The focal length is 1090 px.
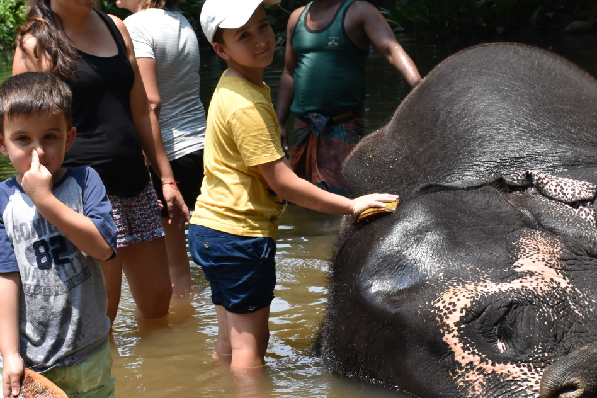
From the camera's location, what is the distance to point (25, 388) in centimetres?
274

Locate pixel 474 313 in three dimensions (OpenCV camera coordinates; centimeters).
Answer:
(53, 35, 329)

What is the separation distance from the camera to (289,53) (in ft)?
18.7

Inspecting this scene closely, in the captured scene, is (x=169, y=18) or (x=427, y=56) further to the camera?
(x=427, y=56)

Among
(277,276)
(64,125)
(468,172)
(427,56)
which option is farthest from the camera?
(427,56)

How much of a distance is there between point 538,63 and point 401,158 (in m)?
0.82

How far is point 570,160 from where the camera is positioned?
4.45 meters

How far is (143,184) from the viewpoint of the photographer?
4.39 m

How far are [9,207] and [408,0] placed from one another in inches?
588

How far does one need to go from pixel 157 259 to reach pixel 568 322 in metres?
1.86

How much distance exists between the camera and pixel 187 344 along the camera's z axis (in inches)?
173

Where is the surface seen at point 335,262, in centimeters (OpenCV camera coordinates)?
(14, 24, 404)

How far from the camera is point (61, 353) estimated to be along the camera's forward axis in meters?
2.90

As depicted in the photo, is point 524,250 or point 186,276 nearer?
point 524,250

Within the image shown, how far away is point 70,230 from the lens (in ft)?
9.16

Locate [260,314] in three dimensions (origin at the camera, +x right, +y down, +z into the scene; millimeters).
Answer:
(-134, 410, 3897)

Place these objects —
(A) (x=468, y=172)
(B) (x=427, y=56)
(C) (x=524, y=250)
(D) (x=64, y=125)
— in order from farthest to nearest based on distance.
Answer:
(B) (x=427, y=56) > (A) (x=468, y=172) > (C) (x=524, y=250) > (D) (x=64, y=125)

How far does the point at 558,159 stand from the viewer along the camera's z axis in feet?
14.6

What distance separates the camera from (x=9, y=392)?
2.75 meters

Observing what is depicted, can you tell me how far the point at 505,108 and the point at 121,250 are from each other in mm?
1708

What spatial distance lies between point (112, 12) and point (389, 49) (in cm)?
1713

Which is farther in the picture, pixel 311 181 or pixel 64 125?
pixel 311 181

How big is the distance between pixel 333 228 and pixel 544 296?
3110mm
